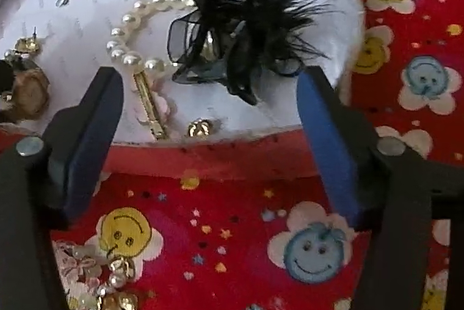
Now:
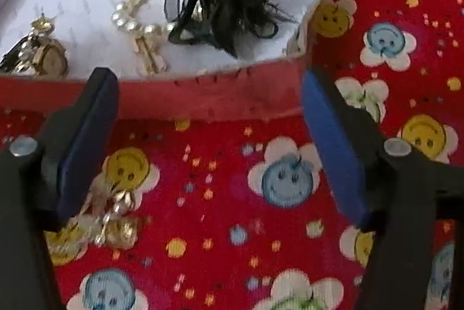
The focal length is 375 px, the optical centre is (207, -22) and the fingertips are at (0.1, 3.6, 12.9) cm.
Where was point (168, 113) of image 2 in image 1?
[173, 168]
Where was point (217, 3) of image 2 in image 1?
[233, 38]
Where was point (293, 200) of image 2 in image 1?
[321, 275]
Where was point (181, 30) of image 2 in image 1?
[187, 70]
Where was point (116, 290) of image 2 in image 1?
out of view
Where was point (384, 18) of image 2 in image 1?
[424, 50]
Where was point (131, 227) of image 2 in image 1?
[131, 303]
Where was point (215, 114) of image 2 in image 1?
[229, 175]
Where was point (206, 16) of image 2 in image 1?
[218, 52]
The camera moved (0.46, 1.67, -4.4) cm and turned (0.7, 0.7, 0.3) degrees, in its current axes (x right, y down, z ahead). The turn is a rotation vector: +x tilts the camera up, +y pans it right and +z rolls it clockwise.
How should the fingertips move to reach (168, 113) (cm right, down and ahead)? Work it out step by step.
Same point in image 1: (173, 168)
Lens distortion: too large to triangulate
Estimated depth ≈ 20.1 cm
Right of the camera ≈ -2.2 cm
Down from the camera ≈ 7.6 cm
Offset = (right, down, depth) - fingertips = (-2.2, 7.6, 20.1) - (0.1, 3.6, 12.9) = (-2.3, 4.0, 7.2) cm
Between the fingers? no
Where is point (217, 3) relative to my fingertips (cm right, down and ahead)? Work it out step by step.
Same point in image 1: (233, 38)
Lens distortion: small
Corrected for the turn = (233, 38) rotated by (-0.7, -0.7, -0.3) degrees = (229, 43)
Shift in y = 43 - 3 = 40 px
Pixels from centre = 43 - (-22) = 65 px
Depth = (focal length × move down - pixels from centre × move ahead) / shift = (375 × 1.67 - 65 × (-4.4)) / 40 = (626.25 - (-286)) / 40 = 912.25 / 40 = 22.8 cm
Right of the camera = (x - centre x) × depth / focal length = (217 - 207) × 22.8 / 375 = 0.6 cm
Down from the camera = (y - centre y) × depth / focal length = (3 - (-22)) × 22.8 / 375 = 1.5 cm
Offset = (right, down, depth) - fingertips = (0.6, 1.5, 22.8) - (0.1, 3.6, 12.9) = (0.5, -2.1, 9.9) cm
Between the fingers? no
